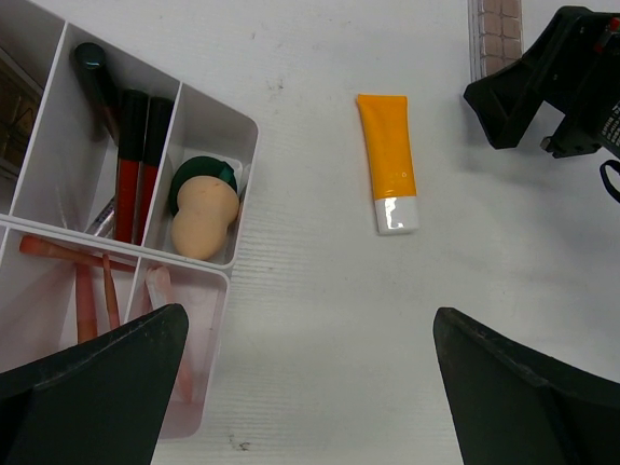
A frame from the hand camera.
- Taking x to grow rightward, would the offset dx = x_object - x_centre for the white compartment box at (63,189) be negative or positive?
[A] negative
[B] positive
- [A]
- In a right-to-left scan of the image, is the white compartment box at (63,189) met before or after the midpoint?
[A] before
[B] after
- [B]
